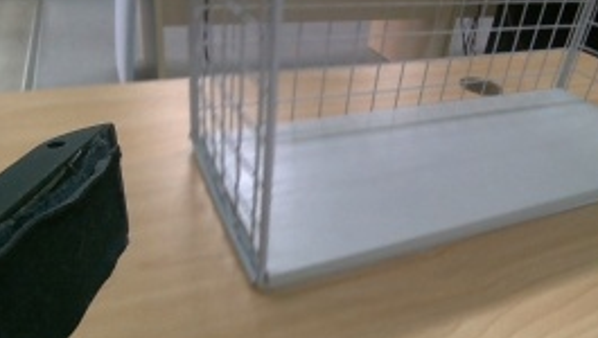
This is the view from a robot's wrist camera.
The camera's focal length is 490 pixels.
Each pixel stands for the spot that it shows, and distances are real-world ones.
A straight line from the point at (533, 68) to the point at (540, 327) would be forty-three centimetres long.
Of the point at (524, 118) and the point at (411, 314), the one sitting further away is the point at (524, 118).
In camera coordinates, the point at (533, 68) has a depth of sixty centimetres.
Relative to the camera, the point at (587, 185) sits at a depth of thirty-six centimetres.
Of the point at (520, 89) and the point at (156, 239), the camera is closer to the point at (156, 239).
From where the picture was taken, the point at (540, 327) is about twenty-seven centimetres away.
